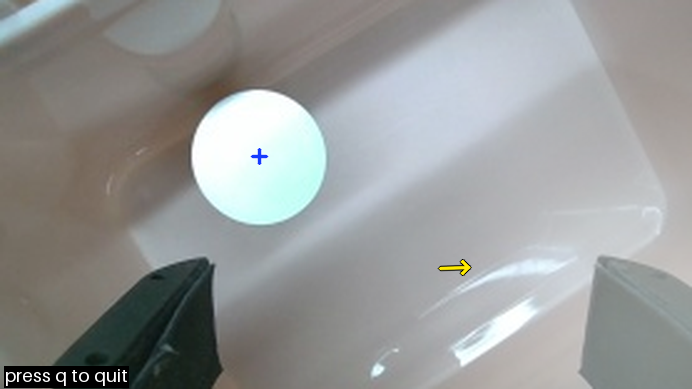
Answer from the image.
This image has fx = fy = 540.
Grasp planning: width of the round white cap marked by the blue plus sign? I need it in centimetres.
Roughly 3.9 cm
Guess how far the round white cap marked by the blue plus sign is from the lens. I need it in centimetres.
Roughly 15.9 cm
